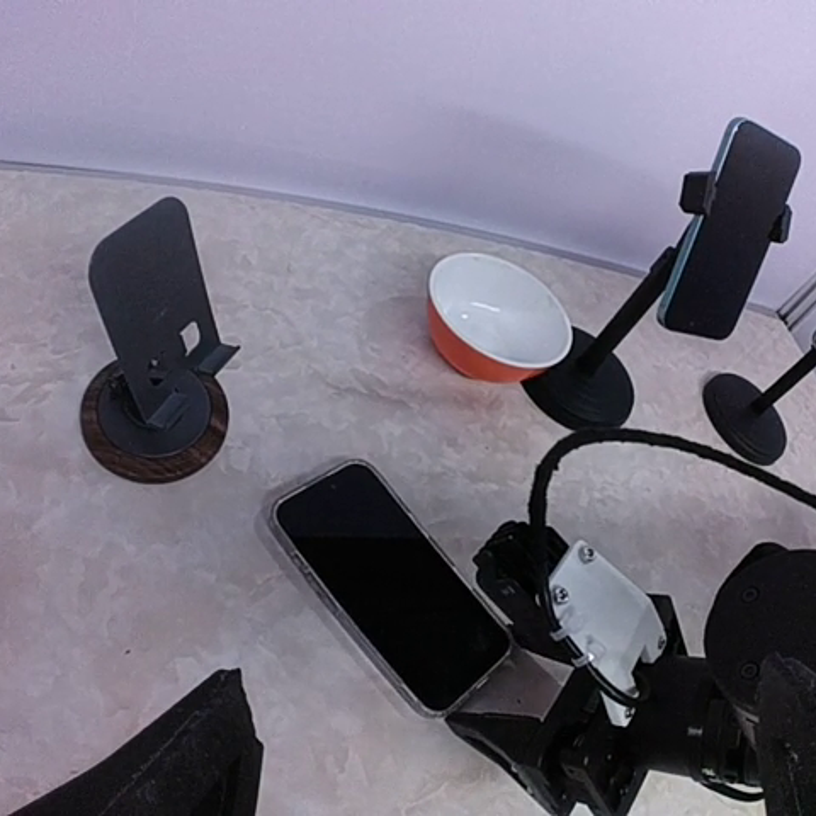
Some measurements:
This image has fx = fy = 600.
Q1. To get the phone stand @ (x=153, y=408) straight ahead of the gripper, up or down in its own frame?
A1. down

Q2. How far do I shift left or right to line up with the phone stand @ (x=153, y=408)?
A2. 17.3 centimetres to the left

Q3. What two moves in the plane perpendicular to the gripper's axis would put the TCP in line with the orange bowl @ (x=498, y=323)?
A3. 0.1 centimetres to the right; 6.5 centimetres down

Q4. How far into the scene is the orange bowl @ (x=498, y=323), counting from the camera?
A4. 48.6 centimetres

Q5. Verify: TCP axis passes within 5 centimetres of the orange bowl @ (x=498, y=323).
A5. no

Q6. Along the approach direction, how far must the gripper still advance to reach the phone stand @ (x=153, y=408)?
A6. 17.9 centimetres

